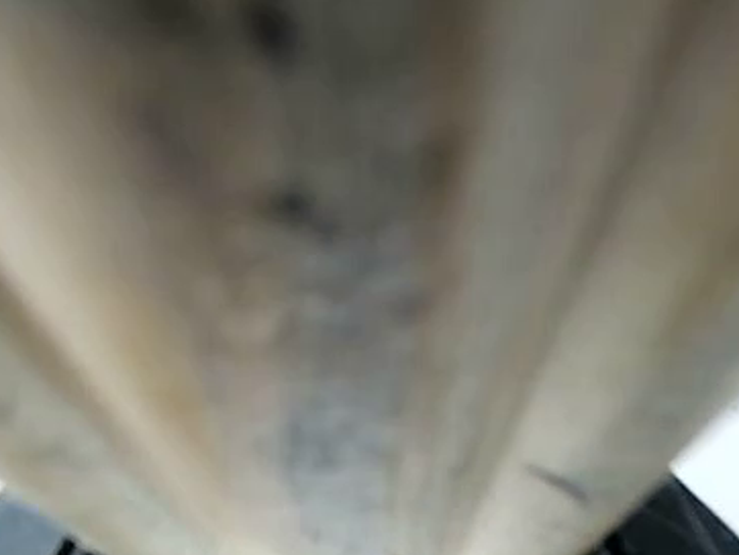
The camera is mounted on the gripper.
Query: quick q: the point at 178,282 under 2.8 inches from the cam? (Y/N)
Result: Y.
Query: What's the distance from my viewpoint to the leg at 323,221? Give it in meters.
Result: 0.038 meters.
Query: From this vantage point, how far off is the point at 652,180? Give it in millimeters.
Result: 37 millimeters.
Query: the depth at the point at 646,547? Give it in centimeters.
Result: 5.8 centimeters.
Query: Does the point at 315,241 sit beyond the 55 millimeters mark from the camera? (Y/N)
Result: N.
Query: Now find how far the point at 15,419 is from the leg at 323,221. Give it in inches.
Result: 1.2 inches.
